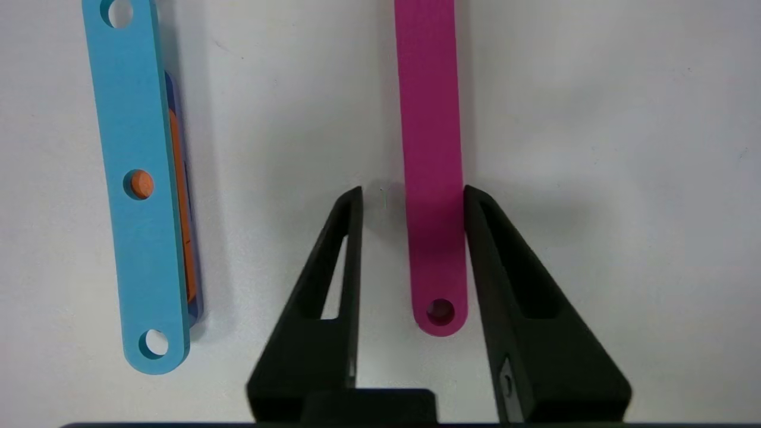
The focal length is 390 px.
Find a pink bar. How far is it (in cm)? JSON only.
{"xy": [429, 119], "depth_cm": 11.5}
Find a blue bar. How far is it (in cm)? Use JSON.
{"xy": [139, 178], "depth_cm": 11.9}
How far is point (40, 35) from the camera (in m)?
0.124
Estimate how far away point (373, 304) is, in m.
0.131
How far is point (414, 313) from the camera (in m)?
0.125
